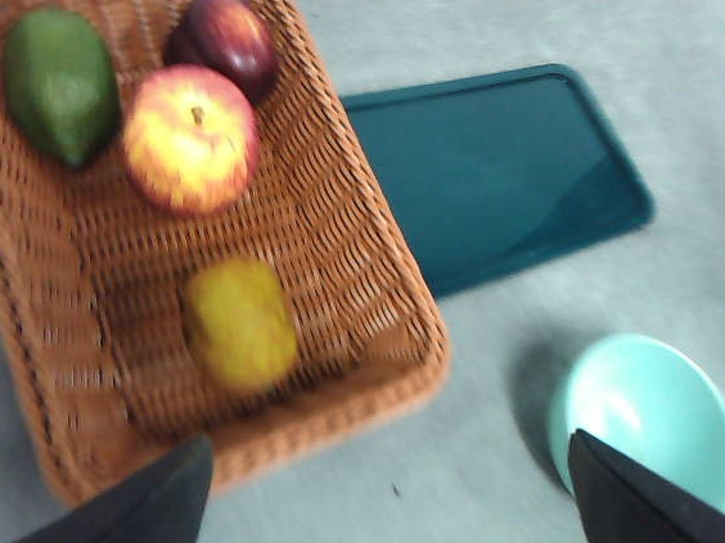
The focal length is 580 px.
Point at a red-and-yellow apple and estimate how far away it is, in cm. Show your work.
Pixel: (189, 137)
Edge pixels: (190, 67), (190, 212)
Size in the image = 212 - 67 = 145 px
Physical size: about 7.5 cm
Depth = focal length * physical size / size in the image = 580 * 7.5 / 145 = 30.0 cm
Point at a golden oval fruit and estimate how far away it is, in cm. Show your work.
Pixel: (238, 324)
Edge pixels: (188, 345), (290, 311)
Size in the image = sqrt((290 - 188)^2 + (345 - 311)^2) = 108 px
Physical size: about 5.4 cm
Depth = focal length * physical size / size in the image = 580 * 5.4 / 108 = 29.0 cm
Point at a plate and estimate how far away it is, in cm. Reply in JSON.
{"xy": [494, 173], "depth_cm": 44.7}
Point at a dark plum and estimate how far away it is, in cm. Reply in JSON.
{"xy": [228, 39], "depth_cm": 32.4}
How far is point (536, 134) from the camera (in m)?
0.477
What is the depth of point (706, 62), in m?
0.599
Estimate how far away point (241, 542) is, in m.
0.306
